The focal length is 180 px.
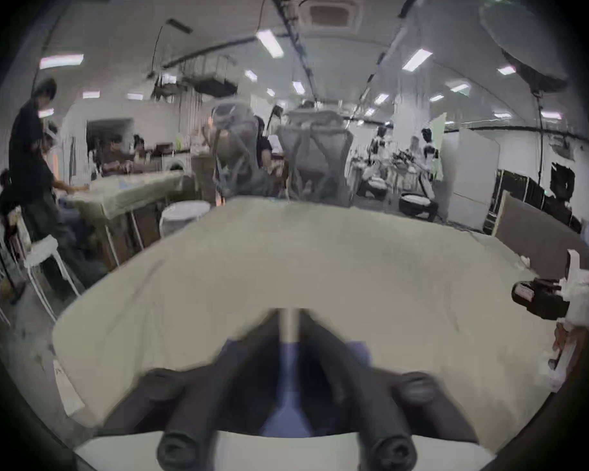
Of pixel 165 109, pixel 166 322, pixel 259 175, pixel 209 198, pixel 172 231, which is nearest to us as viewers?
pixel 166 322

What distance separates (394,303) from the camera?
1.226 ft

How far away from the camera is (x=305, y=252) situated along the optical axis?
1.865 feet

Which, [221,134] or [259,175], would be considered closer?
[221,134]

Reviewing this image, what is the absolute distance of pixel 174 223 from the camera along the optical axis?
0.847m

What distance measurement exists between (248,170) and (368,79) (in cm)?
698.4

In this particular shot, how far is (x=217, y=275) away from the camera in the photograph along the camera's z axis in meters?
0.434

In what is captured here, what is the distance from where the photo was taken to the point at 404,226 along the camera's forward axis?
86.3 centimetres

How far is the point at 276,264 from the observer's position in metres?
0.500

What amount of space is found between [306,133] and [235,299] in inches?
37.73

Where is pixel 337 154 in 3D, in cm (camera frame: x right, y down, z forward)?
(26.2, -49.7, 103.3)

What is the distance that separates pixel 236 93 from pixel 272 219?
23.672ft

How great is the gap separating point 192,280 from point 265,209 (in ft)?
1.906

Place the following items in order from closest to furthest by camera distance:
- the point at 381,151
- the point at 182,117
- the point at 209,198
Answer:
the point at 209,198 → the point at 381,151 → the point at 182,117

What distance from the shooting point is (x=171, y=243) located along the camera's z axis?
1.807ft

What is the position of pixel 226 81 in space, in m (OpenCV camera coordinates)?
(-2.278, -5.265, 4.503)

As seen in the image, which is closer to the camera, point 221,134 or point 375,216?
point 375,216

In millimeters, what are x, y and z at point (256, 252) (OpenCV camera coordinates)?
(-116, 52, 551)

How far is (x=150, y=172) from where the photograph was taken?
6.663 feet

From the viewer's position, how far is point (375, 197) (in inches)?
138.40

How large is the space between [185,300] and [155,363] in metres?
0.162

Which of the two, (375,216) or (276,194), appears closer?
(375,216)

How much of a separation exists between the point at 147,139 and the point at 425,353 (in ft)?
22.944
